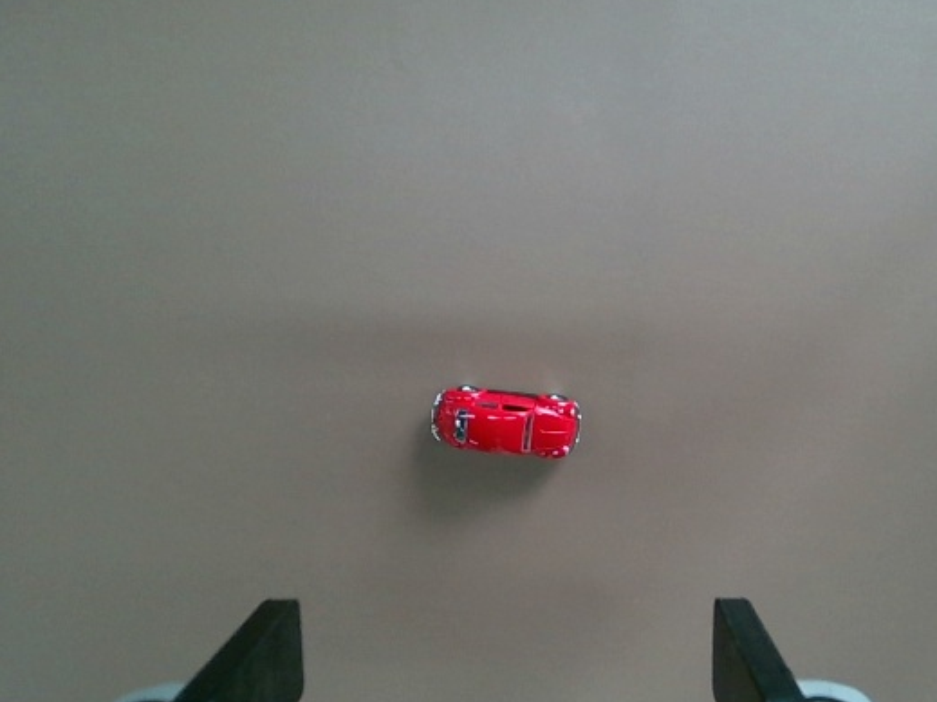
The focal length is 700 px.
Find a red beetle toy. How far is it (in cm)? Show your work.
Location: (484, 421)
Edge pixels: (431, 414), (578, 428)
Apparent size = sqrt((578 - 431)^2 + (428 - 414)^2) = 148 px
Physical size ≈ 11.2 cm
Distance = focal length * physical size / apparent size = 700 * 11.2 / 148 = 53.0 cm
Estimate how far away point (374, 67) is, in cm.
48.8
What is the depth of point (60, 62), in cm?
47.6
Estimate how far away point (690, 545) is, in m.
0.581
